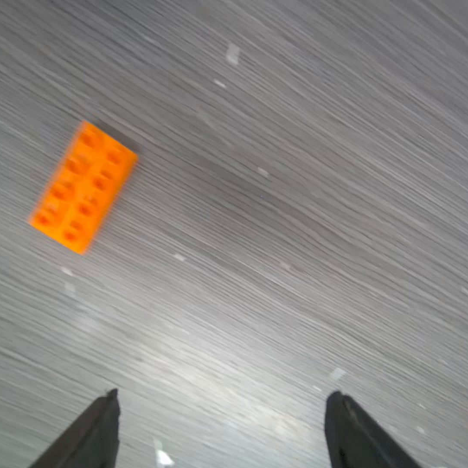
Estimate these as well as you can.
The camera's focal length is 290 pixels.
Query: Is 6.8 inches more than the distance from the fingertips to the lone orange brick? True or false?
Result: true
